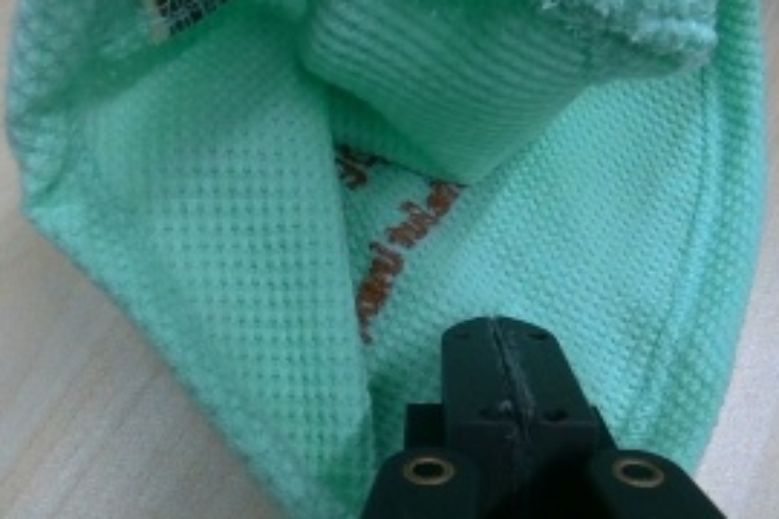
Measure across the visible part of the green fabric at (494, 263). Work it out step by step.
Actual size ≈ 11.0 cm
Edges: (79, 263), (754, 263)
Size in the image = 754 - 79 = 675 px
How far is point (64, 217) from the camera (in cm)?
8.8
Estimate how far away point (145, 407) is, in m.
0.108
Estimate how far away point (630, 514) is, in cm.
6.3
